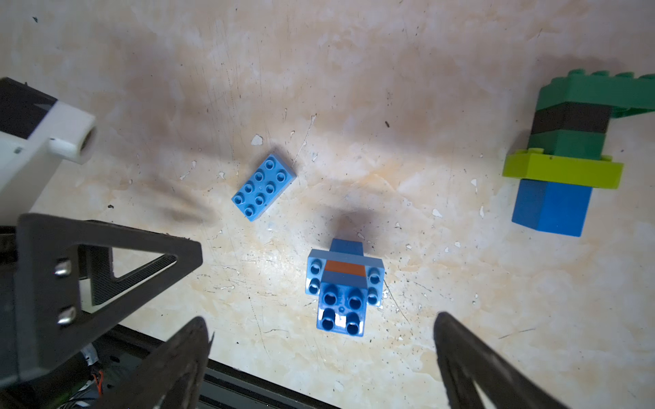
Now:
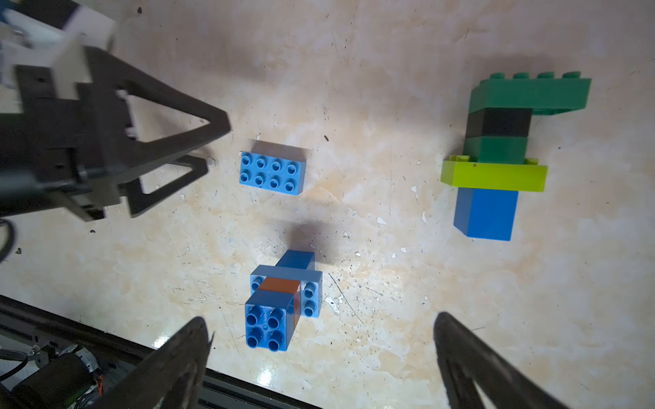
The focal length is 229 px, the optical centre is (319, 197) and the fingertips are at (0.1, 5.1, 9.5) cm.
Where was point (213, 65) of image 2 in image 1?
[273, 39]
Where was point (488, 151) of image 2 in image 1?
[565, 145]
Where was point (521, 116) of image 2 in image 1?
[600, 112]
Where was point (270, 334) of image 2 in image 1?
[348, 316]
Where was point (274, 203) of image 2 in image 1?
[323, 187]
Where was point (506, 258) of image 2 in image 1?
[562, 258]
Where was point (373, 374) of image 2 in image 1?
[413, 375]
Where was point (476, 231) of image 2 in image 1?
[547, 225]
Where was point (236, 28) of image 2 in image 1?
[302, 3]
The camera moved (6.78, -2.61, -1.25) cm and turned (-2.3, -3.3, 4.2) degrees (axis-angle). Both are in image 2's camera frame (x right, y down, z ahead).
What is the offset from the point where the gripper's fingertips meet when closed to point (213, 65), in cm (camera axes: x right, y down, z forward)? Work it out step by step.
In image 1: (273, 39)
Lens distortion: small
Without the rotation = (273, 39) rotated by (2.3, 3.3, -4.2) degrees = (274, 30)
Disparity in x = 274 − 213 = 61 px
Pixels from centre = 274 − 319 = -45 px
Depth = (focal length × move right − pixels from centre × move ahead) ÷ disparity = (229 × 6.78 − (-45) × (-1.25)) ÷ 61 = (1552.62 − 56.25) ÷ 61 = 1496.37 ÷ 61 = 24.5 cm
Right of the camera ≈ -11.3 cm
Down from the camera ≈ -13.2 cm
Offset = (right, down, depth) − fingertips = (-11.3, -13.2, 24.5) − (0.1, 5.1, 9.5) = (-11.4, -18.3, 15.0) cm
Between the fingers? no
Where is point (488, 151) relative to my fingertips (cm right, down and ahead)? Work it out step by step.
In image 1: (565, 145)
Lens distortion: small
Without the rotation = (565, 145) rotated by (2.3, 3.3, -4.2) degrees = (593, 111)
Disparity in x = 593 − 488 = 105 px
Pixels from centre = 593 − 319 = 274 px
Depth = (focal length × move right − pixels from centre × move ahead) ÷ disparity = (229 × 6.78 − 274 × (-1.25)) ÷ 105 = (1552.62 − (-342.5)) ÷ 105 = 1895.12 ÷ 105 = 18.0 cm
Right of the camera ≈ 13.3 cm
Down from the camera ≈ -3.3 cm
Offset = (right, down, depth) − fingertips = (13.3, -3.3, 18.0) − (0.1, 5.1, 9.5) = (13.2, -8.4, 8.5) cm
Between the fingers? no
